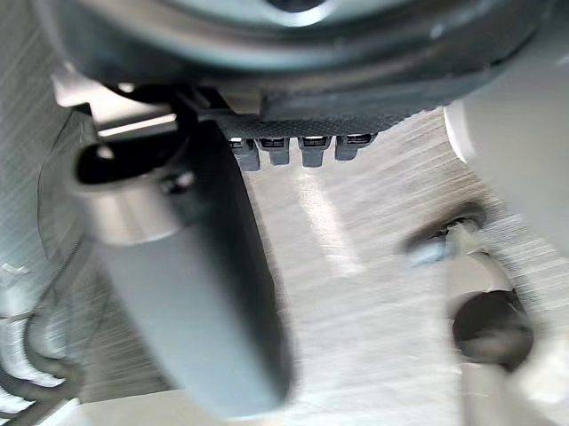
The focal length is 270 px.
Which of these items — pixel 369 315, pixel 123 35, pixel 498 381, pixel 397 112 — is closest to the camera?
pixel 123 35

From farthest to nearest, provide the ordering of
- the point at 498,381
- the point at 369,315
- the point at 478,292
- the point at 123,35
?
1. the point at 369,315
2. the point at 478,292
3. the point at 498,381
4. the point at 123,35

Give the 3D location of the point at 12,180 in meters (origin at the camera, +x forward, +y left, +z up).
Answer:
(1.062, 1.113, 0.149)

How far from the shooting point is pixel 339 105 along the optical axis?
0.190ft

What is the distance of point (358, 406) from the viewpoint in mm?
817

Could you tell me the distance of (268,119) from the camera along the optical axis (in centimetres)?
6.6

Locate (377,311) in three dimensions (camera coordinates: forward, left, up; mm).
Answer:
(725, -237, -255)

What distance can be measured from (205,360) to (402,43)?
79mm

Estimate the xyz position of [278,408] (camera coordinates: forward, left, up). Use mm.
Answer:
(83, 3, -59)

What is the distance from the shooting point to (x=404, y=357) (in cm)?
73.1

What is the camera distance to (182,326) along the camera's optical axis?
61 mm

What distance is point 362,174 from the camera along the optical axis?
0.647m

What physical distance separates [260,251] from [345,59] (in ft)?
0.160

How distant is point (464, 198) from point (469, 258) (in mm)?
167

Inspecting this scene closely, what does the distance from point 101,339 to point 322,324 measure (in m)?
0.909

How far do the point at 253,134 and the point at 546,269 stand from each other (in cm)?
75.2

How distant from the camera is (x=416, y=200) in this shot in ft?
2.033

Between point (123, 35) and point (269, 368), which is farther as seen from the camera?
point (269, 368)

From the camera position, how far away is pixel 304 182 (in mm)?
702

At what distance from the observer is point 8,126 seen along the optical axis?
1005mm

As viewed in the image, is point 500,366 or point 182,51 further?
point 500,366
